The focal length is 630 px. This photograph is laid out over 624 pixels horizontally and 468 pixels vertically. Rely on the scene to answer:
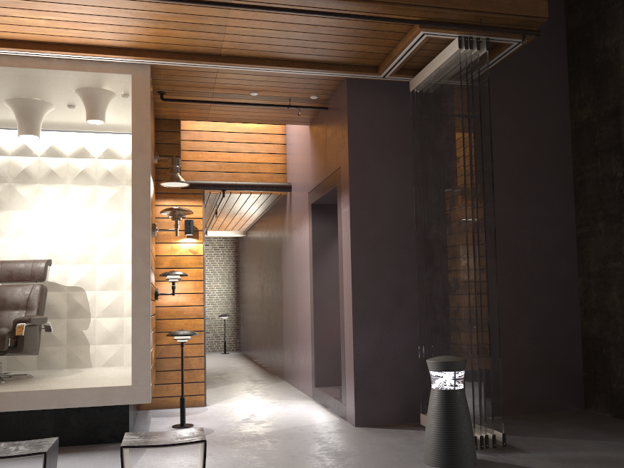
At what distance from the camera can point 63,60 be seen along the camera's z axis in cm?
502

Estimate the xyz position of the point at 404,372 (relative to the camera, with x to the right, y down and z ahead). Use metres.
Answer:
(0.82, 1.22, 5.50)

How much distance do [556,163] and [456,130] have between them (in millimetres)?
1905

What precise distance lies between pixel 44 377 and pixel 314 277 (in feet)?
9.47

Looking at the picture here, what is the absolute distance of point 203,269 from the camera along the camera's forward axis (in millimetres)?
6793

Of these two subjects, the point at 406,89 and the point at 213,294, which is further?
the point at 213,294

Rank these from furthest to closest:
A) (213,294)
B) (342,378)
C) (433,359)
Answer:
(213,294) > (342,378) > (433,359)

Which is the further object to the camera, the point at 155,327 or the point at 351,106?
the point at 155,327

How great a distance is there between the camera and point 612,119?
5.55 meters

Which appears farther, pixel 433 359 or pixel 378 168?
pixel 378 168

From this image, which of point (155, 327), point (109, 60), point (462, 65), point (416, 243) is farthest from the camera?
point (155, 327)

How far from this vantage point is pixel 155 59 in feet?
16.5

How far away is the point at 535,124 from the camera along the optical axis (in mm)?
6058

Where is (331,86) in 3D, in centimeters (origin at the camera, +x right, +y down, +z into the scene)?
(19, -136, 591)

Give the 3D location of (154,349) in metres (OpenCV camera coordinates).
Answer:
(-1.51, 1.10, 6.04)

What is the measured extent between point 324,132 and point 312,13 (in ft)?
7.49

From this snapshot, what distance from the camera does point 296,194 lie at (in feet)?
26.0

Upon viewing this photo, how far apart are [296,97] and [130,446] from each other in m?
3.97

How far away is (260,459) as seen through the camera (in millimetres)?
4332

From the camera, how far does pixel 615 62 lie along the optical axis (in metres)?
5.54

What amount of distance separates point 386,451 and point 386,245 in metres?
1.85

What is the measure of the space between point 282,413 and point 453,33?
3769 mm

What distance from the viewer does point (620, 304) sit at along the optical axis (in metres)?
5.41
